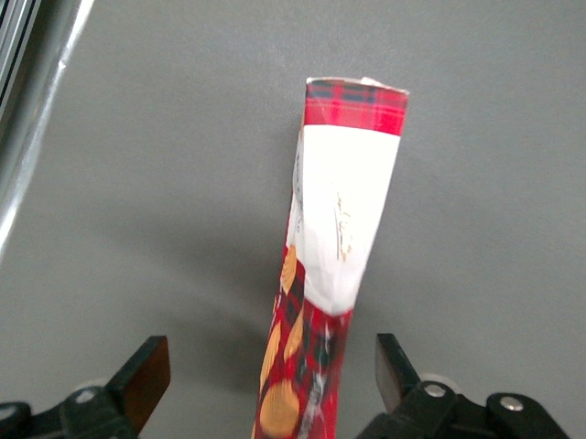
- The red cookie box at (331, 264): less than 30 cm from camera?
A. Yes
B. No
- A
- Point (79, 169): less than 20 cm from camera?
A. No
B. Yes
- A
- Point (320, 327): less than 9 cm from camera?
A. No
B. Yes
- A
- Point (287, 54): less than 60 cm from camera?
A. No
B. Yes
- B
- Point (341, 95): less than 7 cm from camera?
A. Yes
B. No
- B
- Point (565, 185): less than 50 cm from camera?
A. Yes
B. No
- A
